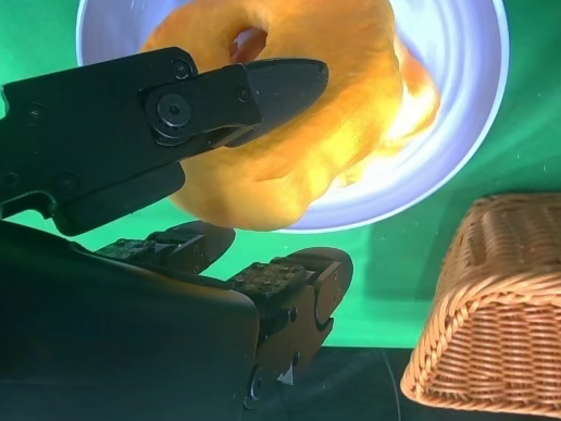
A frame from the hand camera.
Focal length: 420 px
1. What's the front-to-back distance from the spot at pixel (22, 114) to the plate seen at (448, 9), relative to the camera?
11.5 cm
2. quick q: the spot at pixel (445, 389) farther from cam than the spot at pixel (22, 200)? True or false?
true
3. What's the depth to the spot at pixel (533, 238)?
22.2 cm
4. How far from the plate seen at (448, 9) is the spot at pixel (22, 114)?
17.5 cm
